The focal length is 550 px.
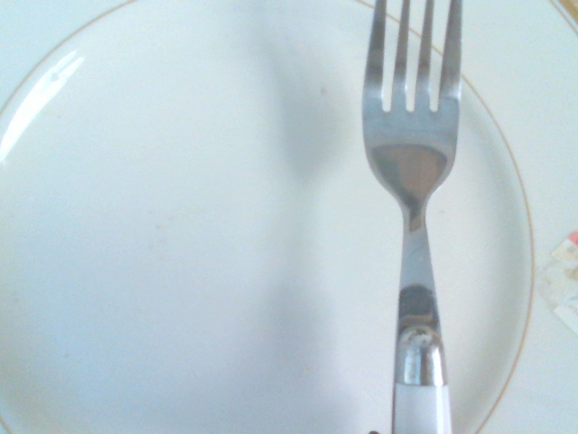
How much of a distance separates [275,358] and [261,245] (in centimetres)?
3.6

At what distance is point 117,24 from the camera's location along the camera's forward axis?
6.91 inches

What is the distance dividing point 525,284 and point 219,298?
0.098 metres

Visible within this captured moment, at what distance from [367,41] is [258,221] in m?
0.073

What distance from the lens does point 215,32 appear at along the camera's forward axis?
18.3cm

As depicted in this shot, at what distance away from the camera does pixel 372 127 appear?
15.6 centimetres

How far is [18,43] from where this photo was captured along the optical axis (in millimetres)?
169

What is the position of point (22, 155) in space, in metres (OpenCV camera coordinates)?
(-0.083, -0.017, 0.171)

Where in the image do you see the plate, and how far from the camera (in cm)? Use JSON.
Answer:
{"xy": [181, 227], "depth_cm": 17.5}

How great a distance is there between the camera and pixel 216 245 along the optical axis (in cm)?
17.5

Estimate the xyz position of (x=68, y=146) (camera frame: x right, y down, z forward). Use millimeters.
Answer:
(-70, -21, 174)

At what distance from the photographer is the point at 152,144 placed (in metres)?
0.177

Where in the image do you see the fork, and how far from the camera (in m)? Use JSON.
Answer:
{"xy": [413, 172], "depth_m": 0.151}

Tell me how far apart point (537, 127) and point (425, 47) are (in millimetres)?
50

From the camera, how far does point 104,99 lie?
0.177 m

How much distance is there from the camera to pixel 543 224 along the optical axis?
17.9 centimetres
